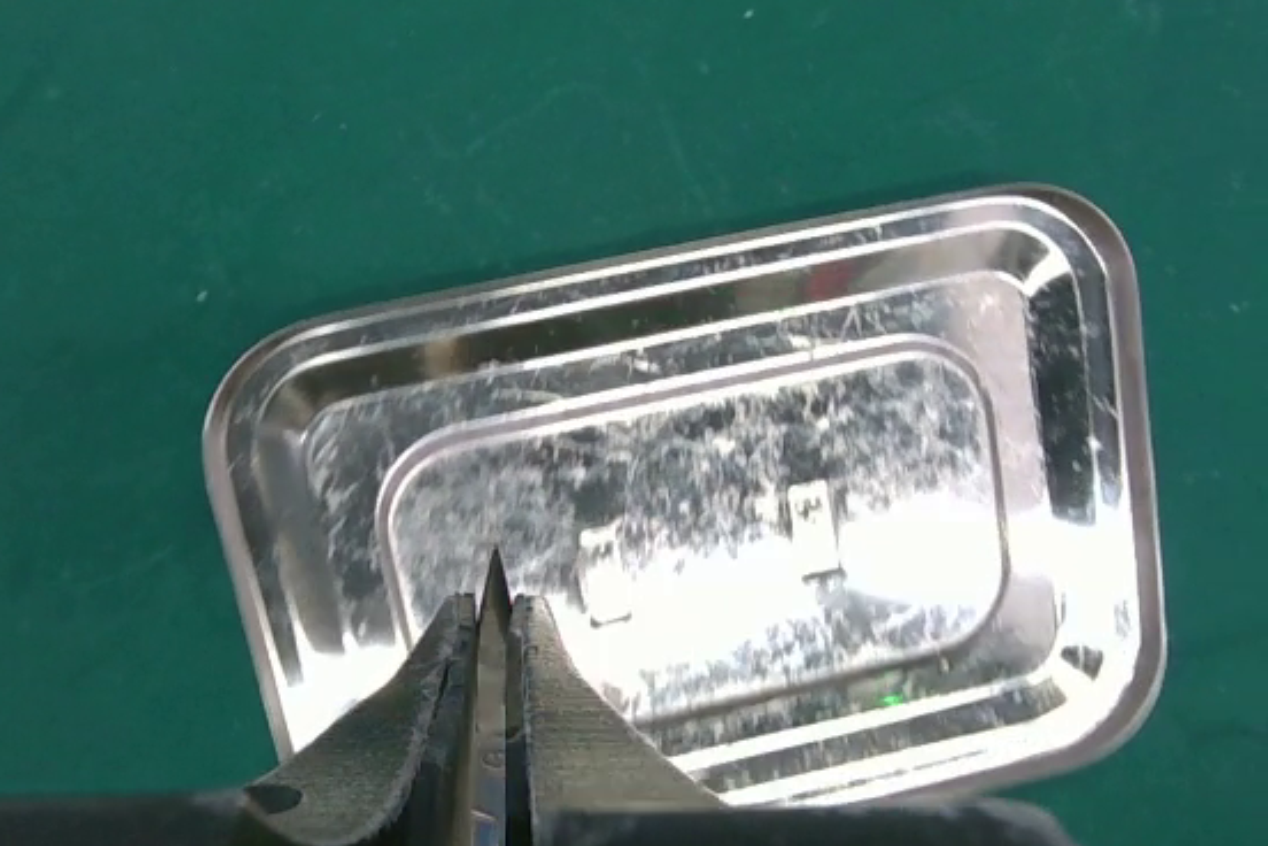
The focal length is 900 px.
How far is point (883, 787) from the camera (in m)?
0.260
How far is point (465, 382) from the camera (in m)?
0.235
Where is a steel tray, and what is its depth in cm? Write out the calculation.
Location: (818, 472)
Endpoints: (247, 620), (1149, 459)
Apparent span = sqrt((1149 - 247)**2 + (620 - 459)**2) = 916 px
Actual span ~ 25.7 cm
Distance from the camera = focal length * actual span / apparent span = 900 * 25.7 / 916 = 25.3 cm
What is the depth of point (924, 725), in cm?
26.1
